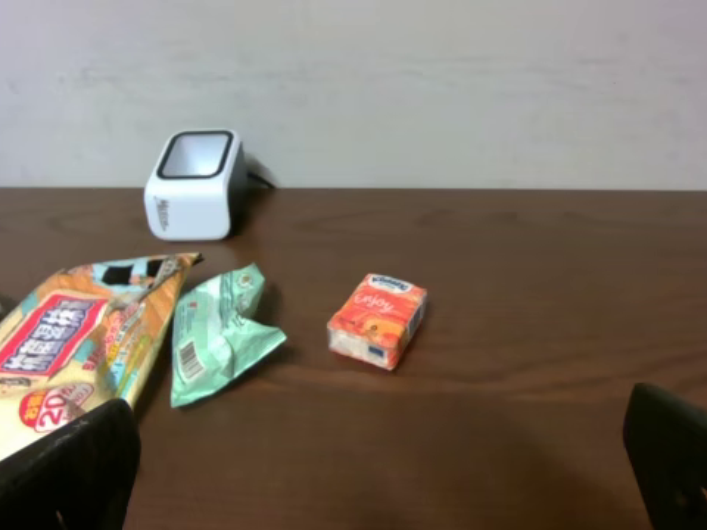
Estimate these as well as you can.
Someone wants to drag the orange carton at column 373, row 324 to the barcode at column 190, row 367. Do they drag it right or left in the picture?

Left.

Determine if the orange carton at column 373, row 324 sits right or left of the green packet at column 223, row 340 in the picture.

Right.

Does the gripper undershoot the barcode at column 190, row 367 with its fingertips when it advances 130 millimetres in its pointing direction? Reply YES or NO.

YES.

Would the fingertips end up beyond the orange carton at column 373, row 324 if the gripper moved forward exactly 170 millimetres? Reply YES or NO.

NO.

